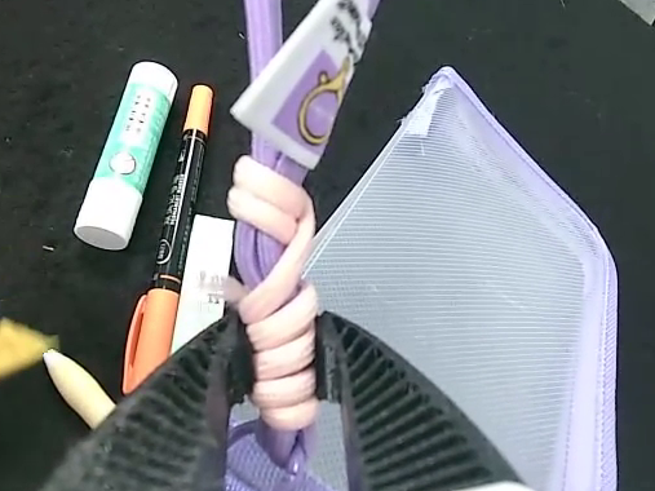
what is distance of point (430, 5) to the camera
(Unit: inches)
14
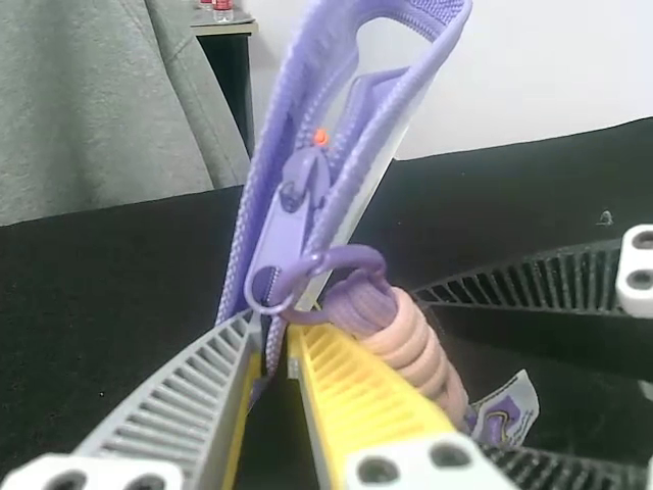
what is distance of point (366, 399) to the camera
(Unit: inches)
4
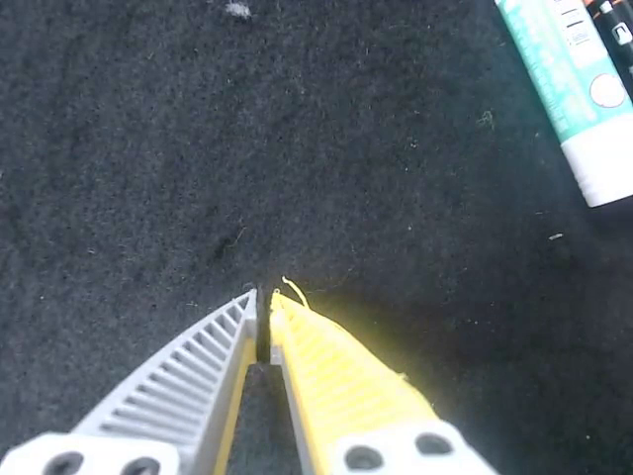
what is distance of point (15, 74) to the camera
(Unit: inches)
6
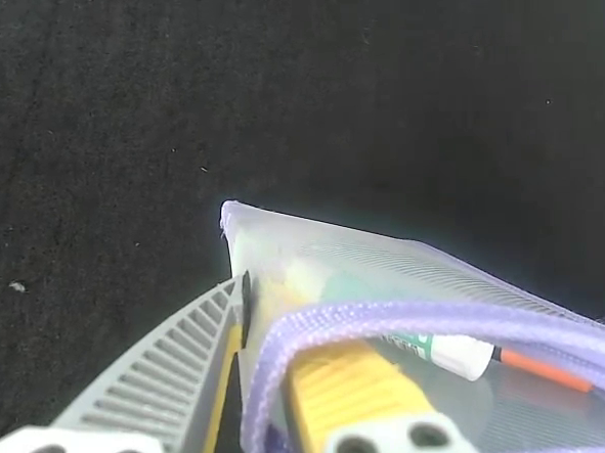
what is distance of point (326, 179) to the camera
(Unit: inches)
12
